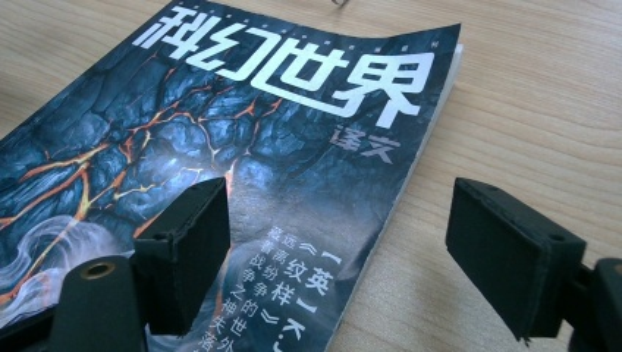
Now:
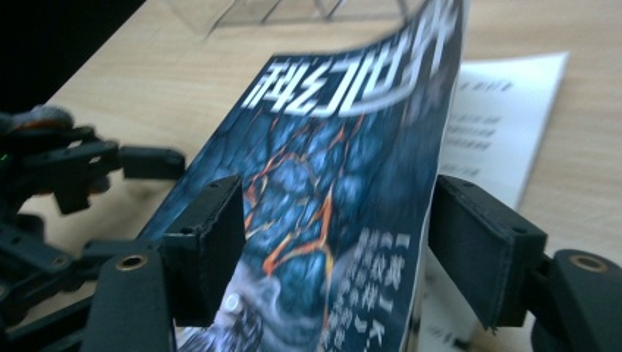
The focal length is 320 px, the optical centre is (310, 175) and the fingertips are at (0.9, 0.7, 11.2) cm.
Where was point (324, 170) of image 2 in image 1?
[227, 141]
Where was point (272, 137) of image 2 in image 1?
[164, 87]
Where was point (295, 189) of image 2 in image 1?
[187, 152]
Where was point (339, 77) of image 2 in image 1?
[256, 42]
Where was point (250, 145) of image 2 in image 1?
[135, 92]
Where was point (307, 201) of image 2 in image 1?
[201, 169]
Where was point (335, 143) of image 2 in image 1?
[243, 113]
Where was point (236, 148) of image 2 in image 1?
[117, 92]
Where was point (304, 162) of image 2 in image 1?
[202, 123]
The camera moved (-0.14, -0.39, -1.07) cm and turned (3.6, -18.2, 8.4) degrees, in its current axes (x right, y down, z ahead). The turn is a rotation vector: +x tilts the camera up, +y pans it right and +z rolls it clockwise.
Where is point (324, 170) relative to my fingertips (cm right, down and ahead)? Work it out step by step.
Same point in image 1: (227, 141)
Lens distortion: small
With the camera's turn undone = (227, 141) rotated by (-3.6, 18.2, -8.4) degrees = (328, 167)
Parallax in x = 328 − 324 = 4 px, too small to triangulate
Depth by eye ≈ 16.0 cm
Right of the camera = (x − centre x) × depth / focal length = (324 − 310) × 16.0 / 320 = 0.7 cm
Down from the camera = (y − centre y) × depth / focal length = (170 − 175) × 16.0 / 320 = -0.2 cm
From the fingertips = (right, down, depth) − fingertips = (0.7, -0.2, 16.0) − (0.9, 0.7, 11.2) = (-0.2, -0.9, 4.8) cm
Between the fingers? no
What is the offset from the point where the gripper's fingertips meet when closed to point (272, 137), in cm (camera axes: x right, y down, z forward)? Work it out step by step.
Same point in image 1: (164, 87)
Lens distortion: small
With the camera's turn undone = (164, 87) rotated by (-3.6, 18.2, -8.4) degrees = (267, 128)
Parallax in y = 128 − 137 = -9 px, too small to triangulate
Depth by eye ≈ 19.3 cm
Right of the camera = (x − centre x) × depth / focal length = (272 − 310) × 19.3 / 320 = -2.3 cm
Down from the camera = (y − centre y) × depth / focal length = (137 − 175) × 19.3 / 320 = -2.3 cm
From the fingertips = (right, down, depth) − fingertips = (-2.3, -2.3, 19.3) − (0.9, 0.7, 11.2) = (-3.2, -3.0, 8.1) cm
Between the fingers? no
